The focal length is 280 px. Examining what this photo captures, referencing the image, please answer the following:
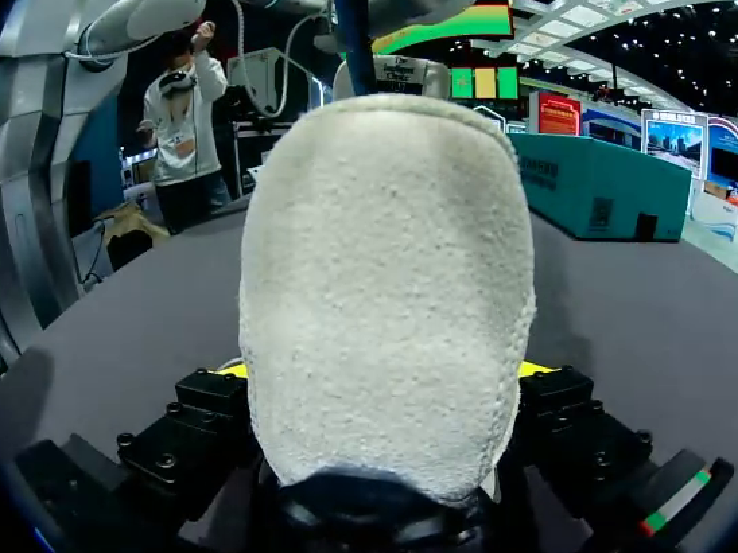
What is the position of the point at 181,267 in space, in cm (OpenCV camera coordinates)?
(-22.1, -0.7, 28.4)

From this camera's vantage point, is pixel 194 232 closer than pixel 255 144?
Yes

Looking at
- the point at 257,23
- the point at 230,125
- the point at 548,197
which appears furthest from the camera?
the point at 257,23

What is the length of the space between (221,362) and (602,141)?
17.93 inches

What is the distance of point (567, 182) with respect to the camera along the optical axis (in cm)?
32.1

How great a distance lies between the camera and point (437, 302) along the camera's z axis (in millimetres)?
50

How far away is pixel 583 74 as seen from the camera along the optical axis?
4637 millimetres

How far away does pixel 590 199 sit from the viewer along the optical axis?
0.927 ft

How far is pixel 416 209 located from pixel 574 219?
390mm

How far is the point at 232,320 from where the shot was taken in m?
0.195

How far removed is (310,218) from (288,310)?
0.018 meters

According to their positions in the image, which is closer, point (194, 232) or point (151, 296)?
point (151, 296)

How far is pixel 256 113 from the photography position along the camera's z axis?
187.5 cm

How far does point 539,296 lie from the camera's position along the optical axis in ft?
0.675

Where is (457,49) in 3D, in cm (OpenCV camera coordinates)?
(211.2, -556.5, 512.5)

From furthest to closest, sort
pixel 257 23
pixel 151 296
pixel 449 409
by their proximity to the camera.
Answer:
pixel 257 23 > pixel 151 296 > pixel 449 409

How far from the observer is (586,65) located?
4.440 m

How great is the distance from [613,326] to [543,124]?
742.0 cm

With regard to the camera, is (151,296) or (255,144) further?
(255,144)

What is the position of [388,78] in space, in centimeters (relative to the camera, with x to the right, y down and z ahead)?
(1.1, -12.8, 15.4)

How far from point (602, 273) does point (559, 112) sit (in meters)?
7.500

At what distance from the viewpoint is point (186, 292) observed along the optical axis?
0.231 m

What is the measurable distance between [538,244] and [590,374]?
222 millimetres
